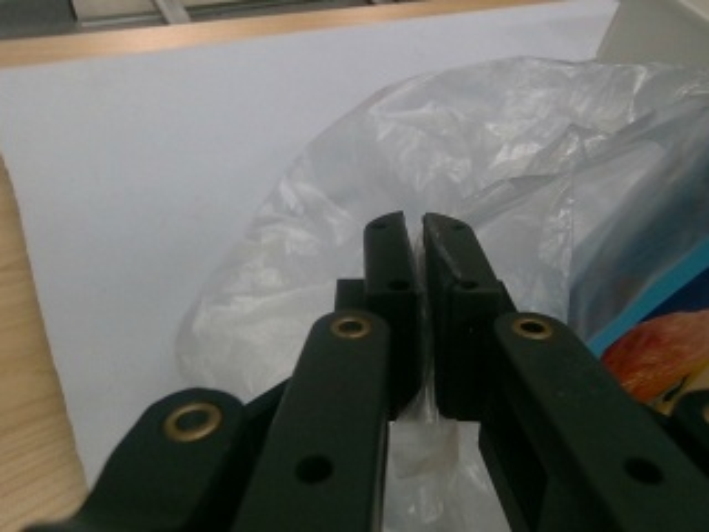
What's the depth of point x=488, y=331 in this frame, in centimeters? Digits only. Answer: 7.9
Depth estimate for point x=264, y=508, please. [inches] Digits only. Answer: 1.9
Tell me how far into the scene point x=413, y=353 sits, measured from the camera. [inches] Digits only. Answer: 3.4
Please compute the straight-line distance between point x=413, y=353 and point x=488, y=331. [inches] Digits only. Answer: 0.6
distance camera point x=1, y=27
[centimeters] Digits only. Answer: 133.2
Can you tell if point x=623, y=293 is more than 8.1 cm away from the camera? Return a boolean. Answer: true
